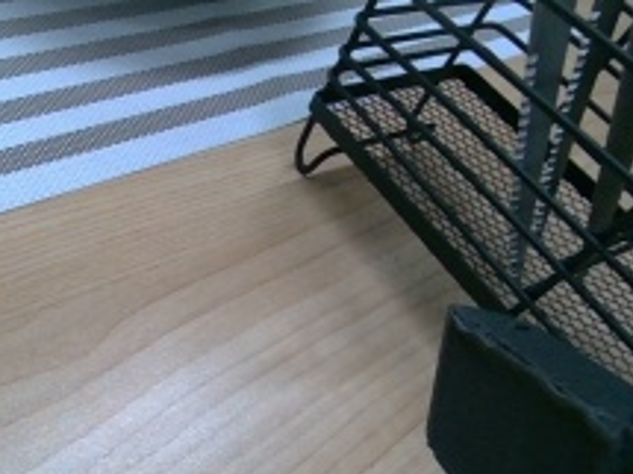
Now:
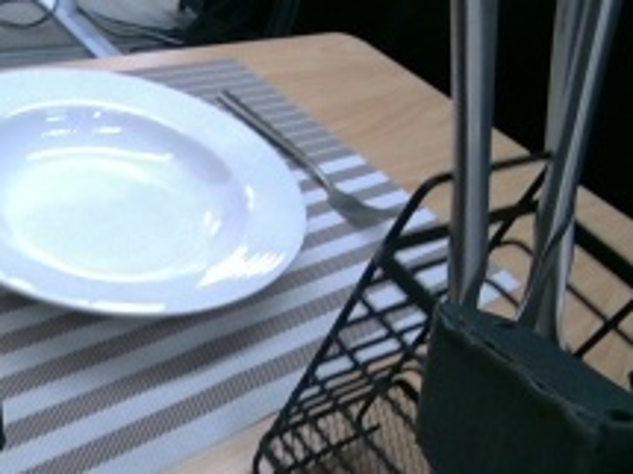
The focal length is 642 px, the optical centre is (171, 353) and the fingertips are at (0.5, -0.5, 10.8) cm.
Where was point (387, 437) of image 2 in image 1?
[447, 136]
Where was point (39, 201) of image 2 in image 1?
out of view
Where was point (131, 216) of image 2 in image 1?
out of view
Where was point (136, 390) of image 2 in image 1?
[164, 81]
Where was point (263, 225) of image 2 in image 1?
out of view
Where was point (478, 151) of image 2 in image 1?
out of view
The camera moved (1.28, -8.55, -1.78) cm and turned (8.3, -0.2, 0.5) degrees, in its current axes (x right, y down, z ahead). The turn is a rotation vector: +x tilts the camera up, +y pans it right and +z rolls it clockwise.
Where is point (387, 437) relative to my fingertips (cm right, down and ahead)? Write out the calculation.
Same point in image 1: (447, 136)
Lens distortion: small
With the camera's turn undone = (447, 136) rotated by (-8.3, 0.2, -0.5) degrees = (438, 233)
Shift in y = 233 - 437 = -204 px
Pixels from centre = 233 - 353 = -120 px
Depth = (focal length * move down - pixels from centre * move ahead) / shift = (642 * (-8.55) - (-120) * (-1.78)) / (-204) = (-5489.1 - 213.6) / (-204) = -5702.7 / (-204) = 28.0 cm
Right of the camera = (x - centre x) * depth / focal length = (387 - 171) * 28.0 / 642 = 9.4 cm
Down from the camera = (y - centre y) * depth / focal length = (437 - 353) * 28.0 / 642 = 3.7 cm
Offset = (right, down, depth) - fingertips = (9.4, 3.7, 28.0) - (0.5, -0.5, 10.8) = (8.9, 4.2, 17.2) cm
Would the fingertips close on that exact spot? no
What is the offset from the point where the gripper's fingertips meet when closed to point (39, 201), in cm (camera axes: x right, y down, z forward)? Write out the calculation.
Same point in image 1: out of view, so can't triangulate
Estimated depth ~ 34.2 cm
Right of the camera = (x - centre x) * depth / focal length = (39 - 171) * 34.2 / 642 = -7.0 cm
Down from the camera = (y - centre y) * depth / focal length = (201 - 353) * 34.2 / 642 = -8.1 cm
Offset = (right, down, depth) - fingertips = (-7.0, -8.1, 34.2) - (0.5, -0.5, 10.8) = (-7.5, -7.6, 23.4) cm
Would the fingertips close on that exact spot? no
